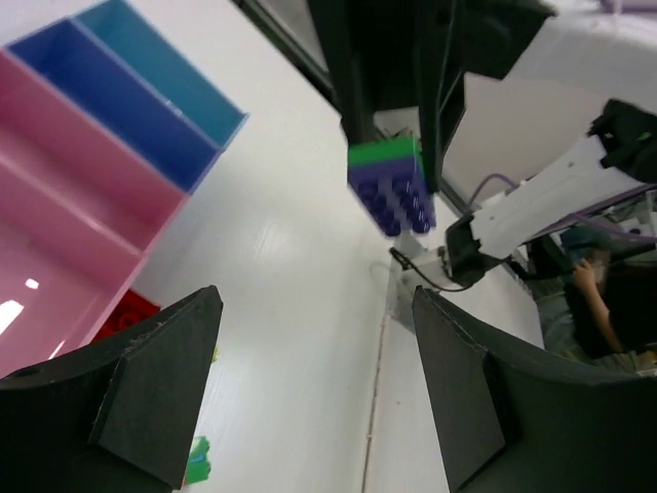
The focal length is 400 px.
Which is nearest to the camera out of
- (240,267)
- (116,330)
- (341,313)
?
(116,330)

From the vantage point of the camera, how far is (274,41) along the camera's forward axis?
0.884m

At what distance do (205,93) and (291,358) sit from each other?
310mm

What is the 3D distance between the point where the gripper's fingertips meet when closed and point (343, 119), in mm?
107

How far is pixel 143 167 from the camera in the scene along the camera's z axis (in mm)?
339

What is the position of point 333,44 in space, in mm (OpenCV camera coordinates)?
(0, -105, 208)

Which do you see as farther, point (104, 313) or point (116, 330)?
point (116, 330)

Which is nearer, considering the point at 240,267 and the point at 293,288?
the point at 240,267

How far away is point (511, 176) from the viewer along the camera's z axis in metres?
1.028

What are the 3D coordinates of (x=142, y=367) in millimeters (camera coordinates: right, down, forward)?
(-43, 27, 90)

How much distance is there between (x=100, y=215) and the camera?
360 millimetres

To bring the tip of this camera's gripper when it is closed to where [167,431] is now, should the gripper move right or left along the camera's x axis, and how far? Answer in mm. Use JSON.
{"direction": "left", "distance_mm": 36}

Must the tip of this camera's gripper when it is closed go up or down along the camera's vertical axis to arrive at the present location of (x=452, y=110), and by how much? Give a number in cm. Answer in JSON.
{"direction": "up", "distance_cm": 9.9}

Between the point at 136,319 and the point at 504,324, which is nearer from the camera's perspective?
the point at 136,319

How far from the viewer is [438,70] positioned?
0.649 ft

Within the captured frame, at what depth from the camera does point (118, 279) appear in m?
0.319

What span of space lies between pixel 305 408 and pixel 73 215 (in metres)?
0.299

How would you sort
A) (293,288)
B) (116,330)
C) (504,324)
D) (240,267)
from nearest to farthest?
(116,330) → (240,267) → (293,288) → (504,324)

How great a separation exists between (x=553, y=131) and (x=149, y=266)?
921mm

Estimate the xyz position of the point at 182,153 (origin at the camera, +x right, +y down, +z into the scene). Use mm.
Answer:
(-155, -96, 414)

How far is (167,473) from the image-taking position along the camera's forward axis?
0.104 m

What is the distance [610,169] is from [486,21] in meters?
0.253

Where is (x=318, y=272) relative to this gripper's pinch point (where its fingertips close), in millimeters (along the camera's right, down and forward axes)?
(-12, 16, 396)

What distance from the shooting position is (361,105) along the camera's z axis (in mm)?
215

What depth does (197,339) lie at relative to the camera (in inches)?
5.05

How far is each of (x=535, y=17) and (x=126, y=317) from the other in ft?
1.239

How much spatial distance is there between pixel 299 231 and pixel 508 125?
2.158 ft
